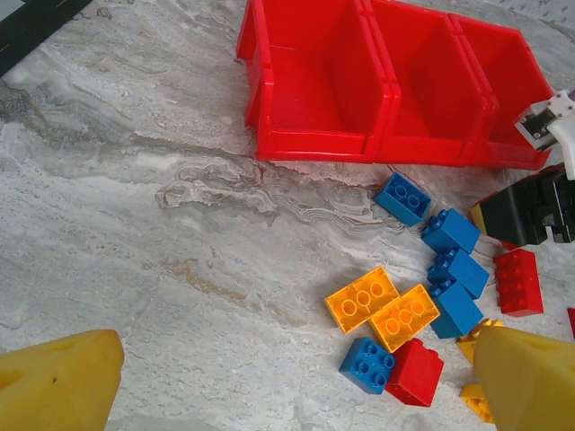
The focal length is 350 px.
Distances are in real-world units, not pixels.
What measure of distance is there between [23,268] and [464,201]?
425mm

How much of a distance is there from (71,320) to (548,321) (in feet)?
1.481

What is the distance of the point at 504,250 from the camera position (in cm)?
39.6

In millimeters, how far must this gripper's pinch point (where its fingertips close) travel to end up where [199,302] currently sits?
196

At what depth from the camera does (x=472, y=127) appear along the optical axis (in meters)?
0.368

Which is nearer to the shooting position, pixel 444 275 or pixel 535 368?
pixel 535 368

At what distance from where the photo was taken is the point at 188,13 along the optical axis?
0.388 meters

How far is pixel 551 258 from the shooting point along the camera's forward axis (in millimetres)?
417

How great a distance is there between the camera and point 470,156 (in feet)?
1.234

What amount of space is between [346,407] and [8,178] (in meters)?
0.313

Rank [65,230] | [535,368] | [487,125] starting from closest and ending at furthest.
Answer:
[535,368] < [65,230] < [487,125]

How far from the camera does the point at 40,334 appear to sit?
231 millimetres

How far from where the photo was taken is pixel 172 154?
0.314 metres

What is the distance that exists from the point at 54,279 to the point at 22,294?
20 millimetres

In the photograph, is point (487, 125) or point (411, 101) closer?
point (487, 125)

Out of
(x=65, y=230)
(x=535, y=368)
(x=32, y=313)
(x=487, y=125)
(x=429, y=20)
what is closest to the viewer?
(x=535, y=368)

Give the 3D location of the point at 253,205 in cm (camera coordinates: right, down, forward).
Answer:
(-3.4, -1.0, 32.0)

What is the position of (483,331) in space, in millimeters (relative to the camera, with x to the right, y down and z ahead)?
(50, 30, 90)

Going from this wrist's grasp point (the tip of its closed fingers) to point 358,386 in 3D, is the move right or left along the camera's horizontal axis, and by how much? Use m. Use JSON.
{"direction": "right", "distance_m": 0.052}

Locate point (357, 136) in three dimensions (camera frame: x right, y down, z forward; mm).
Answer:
(59, -73, 321)

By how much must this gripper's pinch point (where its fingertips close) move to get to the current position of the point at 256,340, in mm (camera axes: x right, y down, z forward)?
(-29, 62, 181)

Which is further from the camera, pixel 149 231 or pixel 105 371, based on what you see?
pixel 149 231

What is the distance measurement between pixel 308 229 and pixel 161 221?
129mm

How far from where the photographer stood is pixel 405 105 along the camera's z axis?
1.427 ft

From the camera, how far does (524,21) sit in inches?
25.53

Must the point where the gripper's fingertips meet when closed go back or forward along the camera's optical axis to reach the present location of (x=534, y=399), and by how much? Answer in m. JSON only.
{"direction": "back", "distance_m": 0.021}

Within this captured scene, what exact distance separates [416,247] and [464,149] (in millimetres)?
117
